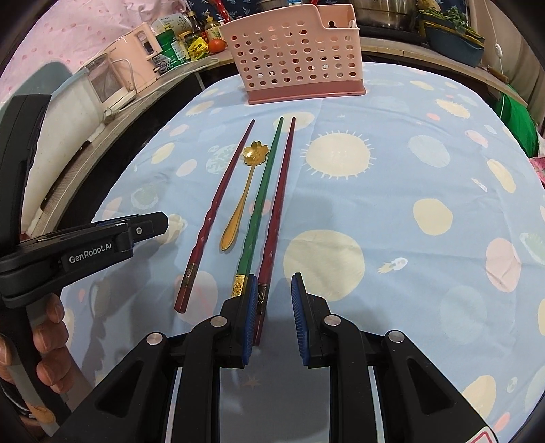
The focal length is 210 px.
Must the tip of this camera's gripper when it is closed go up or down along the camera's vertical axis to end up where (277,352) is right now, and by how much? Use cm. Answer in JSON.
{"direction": "down", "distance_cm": 3.7}

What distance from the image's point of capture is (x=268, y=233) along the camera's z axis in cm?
15.5

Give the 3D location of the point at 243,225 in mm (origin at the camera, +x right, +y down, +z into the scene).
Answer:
(-24, -3, 166)

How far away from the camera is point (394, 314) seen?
104 mm

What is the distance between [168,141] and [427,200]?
365 millimetres

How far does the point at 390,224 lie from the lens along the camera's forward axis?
0.440 ft

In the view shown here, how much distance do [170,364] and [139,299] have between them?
125 mm

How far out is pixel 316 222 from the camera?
151mm

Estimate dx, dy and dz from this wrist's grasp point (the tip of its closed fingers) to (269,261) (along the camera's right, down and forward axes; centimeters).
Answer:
(-0.4, -1.4, 1.3)

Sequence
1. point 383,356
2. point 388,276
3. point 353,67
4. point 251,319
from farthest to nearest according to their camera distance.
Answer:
point 353,67
point 388,276
point 251,319
point 383,356

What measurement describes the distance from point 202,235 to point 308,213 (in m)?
0.088

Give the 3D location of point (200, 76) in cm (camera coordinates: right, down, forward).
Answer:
(-24.9, -51.9, 55.1)

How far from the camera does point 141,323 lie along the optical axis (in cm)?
14.1

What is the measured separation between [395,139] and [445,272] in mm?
139

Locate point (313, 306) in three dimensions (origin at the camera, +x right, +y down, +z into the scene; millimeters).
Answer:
(18, 35, 89)

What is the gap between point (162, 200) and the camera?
0.216 m

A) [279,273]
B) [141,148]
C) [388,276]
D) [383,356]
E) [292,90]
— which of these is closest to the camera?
[383,356]

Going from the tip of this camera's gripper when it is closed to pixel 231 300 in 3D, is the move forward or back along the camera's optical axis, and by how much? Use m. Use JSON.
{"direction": "back", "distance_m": 0.035}

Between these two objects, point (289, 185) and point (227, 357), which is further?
point (289, 185)

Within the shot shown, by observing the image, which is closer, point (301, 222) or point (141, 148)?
point (301, 222)

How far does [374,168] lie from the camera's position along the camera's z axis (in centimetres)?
16.3

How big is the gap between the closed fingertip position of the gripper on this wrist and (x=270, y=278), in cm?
0.9

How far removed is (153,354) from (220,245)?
11.1 centimetres

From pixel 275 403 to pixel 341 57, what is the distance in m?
0.360

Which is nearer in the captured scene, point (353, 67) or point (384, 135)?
point (384, 135)

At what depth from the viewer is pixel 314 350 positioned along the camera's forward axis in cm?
6.6

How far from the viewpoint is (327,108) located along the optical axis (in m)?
0.232
